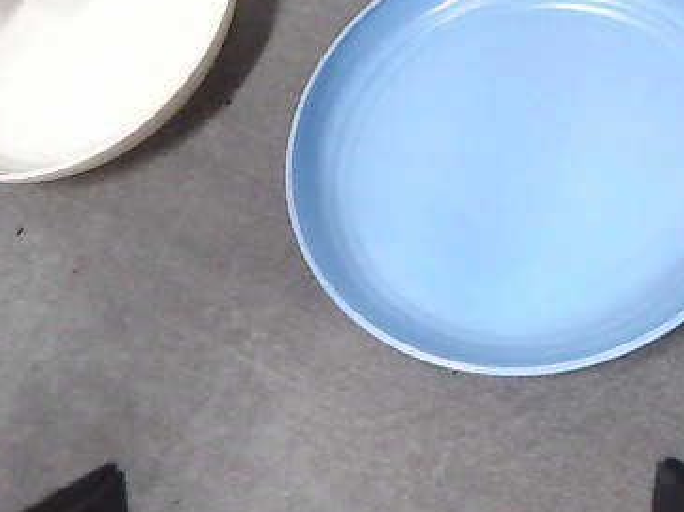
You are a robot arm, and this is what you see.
> Would the white plate near (76,16) survive a crop that discards the left half of the image?
a: yes
b: no
b
> Would the NumPy slice img[:, :img.shape[1] // 2] include the part of the blue plate near (545,147)?
a: no
b: yes
a
